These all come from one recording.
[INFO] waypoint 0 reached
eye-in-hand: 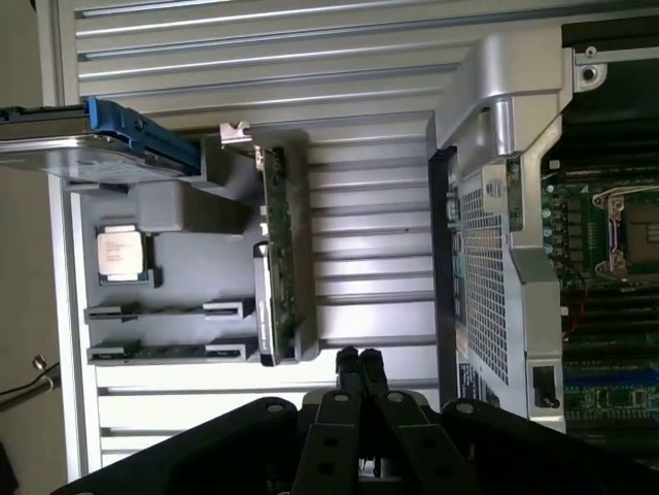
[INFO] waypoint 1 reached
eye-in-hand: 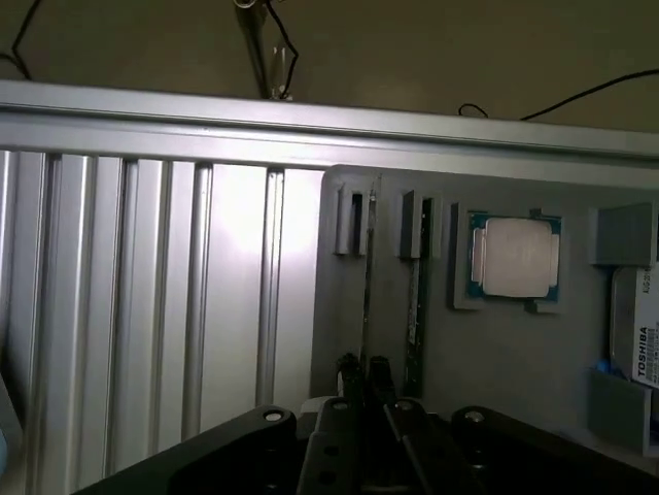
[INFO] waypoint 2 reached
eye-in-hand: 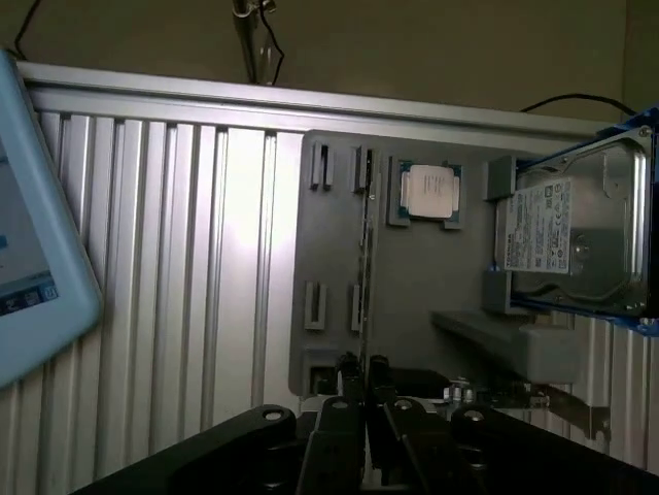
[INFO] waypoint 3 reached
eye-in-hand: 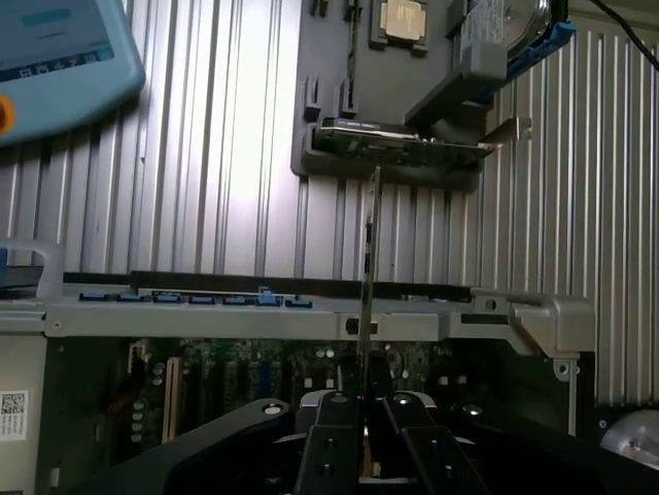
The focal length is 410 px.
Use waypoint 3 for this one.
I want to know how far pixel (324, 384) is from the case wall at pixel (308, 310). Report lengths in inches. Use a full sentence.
The vector from pixel (324, 384) to the case wall at pixel (308, 310) has a length of 6.8 inches.
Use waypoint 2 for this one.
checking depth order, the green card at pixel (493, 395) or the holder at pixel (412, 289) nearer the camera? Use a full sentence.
Measured from the camera, the closer of the green card at pixel (493, 395) and the holder at pixel (412, 289) is the green card.
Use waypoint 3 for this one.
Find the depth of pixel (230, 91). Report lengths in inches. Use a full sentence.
The distance between the lens and pixel (230, 91) is 15.8 inches.
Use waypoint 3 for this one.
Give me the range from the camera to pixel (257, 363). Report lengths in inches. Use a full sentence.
Measured from the camera, pixel (257, 363) is 14.9 inches away.
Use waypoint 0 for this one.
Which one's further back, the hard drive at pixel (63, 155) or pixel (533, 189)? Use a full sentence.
Given the hard drive at pixel (63, 155) and pixel (533, 189), the farther one from the lens is the hard drive at pixel (63, 155).
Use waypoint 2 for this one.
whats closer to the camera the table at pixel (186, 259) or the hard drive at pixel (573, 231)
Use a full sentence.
Depth-wise, of the table at pixel (186, 259) and the hard drive at pixel (573, 231), the nearer is the hard drive.
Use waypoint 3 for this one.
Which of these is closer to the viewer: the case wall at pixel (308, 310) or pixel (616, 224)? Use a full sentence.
Looking at the case wall at pixel (308, 310) and pixel (616, 224), what sits nearer the lens is the case wall at pixel (308, 310).
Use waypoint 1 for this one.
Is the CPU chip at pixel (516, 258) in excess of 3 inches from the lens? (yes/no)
yes
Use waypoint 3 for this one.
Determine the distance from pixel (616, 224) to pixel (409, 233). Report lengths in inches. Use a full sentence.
The actual distance between pixel (616, 224) and pixel (409, 233) is close to 10.6 inches.
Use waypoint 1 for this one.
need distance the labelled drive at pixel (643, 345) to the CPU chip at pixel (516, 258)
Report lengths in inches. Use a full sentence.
The labelled drive at pixel (643, 345) and the CPU chip at pixel (516, 258) are 3.0 inches apart.
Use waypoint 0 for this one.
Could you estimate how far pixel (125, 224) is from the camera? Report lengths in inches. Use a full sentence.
The range from the camera to pixel (125, 224) is 14.2 inches.
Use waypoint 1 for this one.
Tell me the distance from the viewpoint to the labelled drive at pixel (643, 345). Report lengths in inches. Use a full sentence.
The camera sees the labelled drive at pixel (643, 345) at a depth of 8.0 inches.
